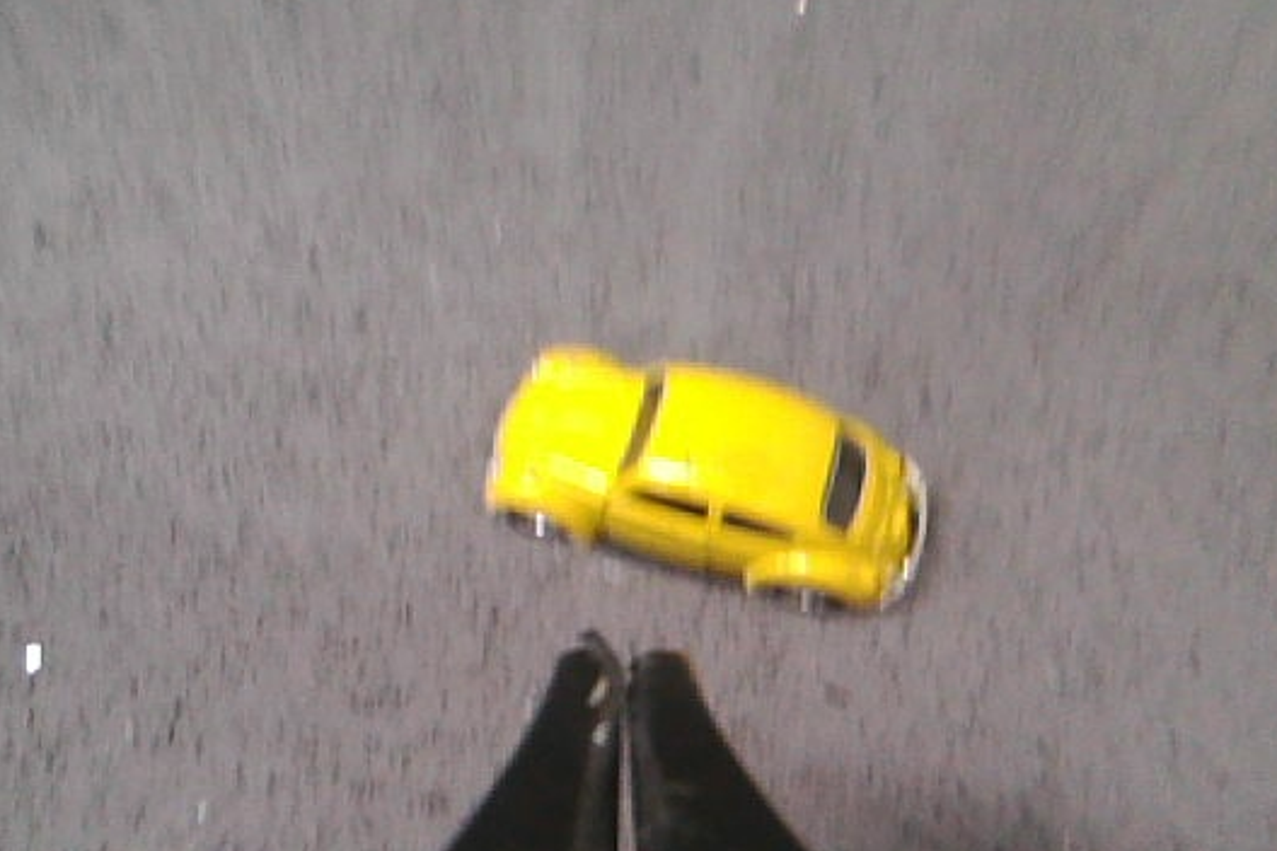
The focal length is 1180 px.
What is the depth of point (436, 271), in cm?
34.3
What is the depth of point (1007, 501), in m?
0.313
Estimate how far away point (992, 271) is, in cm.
34.8
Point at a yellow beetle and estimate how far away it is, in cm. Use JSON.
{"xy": [705, 467], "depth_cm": 27.3}
